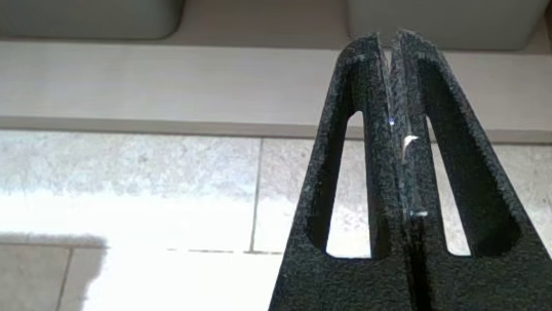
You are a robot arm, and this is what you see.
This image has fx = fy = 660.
(1) In this picture, how far from the camera is point [248, 222], in millimetres?
Solution: 731 mm
(2) Is point [355, 224] less than 400 mm from the camera?
Solution: No
(3) Find out if point [462, 6] is farther than 300 mm from the camera
Solution: Yes
(4) Give me the depth of point [100, 233]. Measure in millimetres.
Solution: 736 mm
(5) Along the viewing direction, how far away is point [179, 69], in millimetres?
Solution: 779 mm
